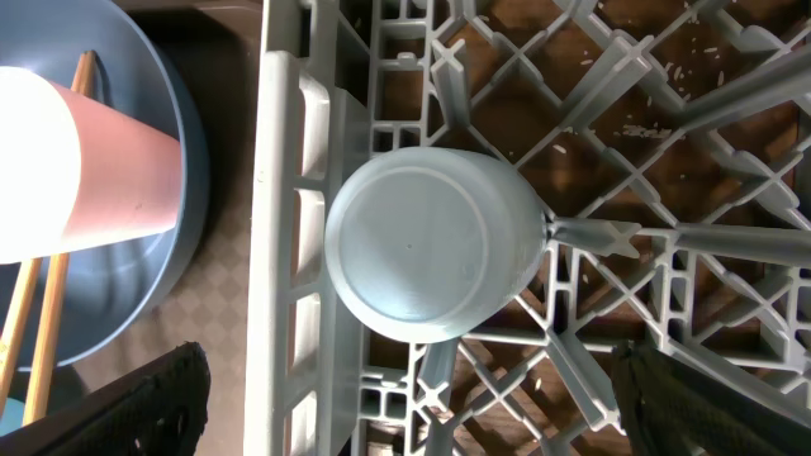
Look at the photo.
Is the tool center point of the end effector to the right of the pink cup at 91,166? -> Yes.
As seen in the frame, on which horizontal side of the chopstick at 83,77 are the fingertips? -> Right.
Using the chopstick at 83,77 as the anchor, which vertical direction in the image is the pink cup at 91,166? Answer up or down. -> Down.
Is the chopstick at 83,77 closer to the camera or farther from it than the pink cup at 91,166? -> Farther.
